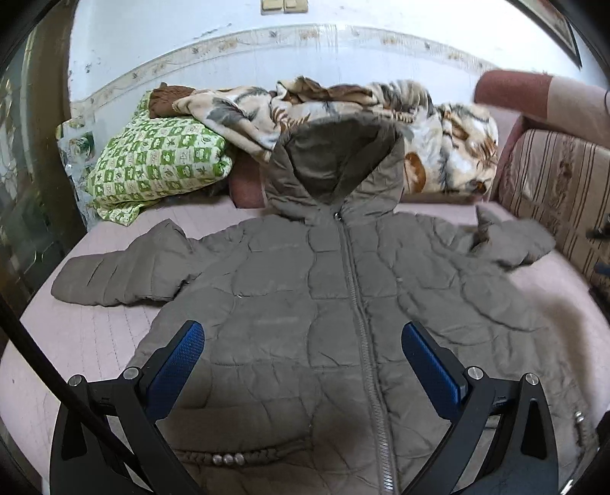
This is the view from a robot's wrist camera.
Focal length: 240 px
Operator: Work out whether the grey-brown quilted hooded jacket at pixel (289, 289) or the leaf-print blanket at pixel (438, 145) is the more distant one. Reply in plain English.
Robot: It's the leaf-print blanket.
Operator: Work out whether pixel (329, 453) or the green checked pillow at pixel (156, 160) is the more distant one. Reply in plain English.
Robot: It's the green checked pillow at pixel (156, 160).
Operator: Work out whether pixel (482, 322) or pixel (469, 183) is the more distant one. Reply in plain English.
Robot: It's pixel (469, 183).
